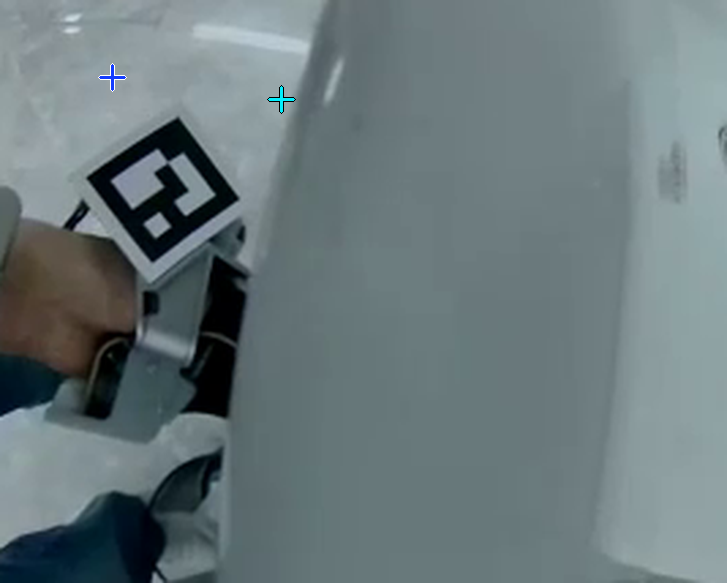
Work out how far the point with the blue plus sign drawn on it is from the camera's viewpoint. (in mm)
861
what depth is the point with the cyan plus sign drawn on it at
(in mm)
891
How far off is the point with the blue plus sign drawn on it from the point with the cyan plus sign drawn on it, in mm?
393
